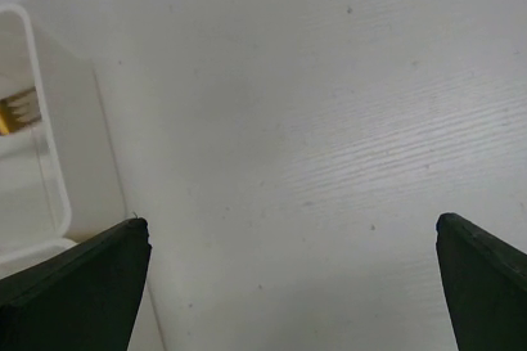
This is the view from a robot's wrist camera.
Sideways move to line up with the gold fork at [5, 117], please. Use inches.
left 8.8
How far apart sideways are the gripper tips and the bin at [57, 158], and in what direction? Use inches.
left 5.2
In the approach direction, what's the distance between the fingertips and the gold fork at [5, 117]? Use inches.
7.4
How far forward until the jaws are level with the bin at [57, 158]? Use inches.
3.9
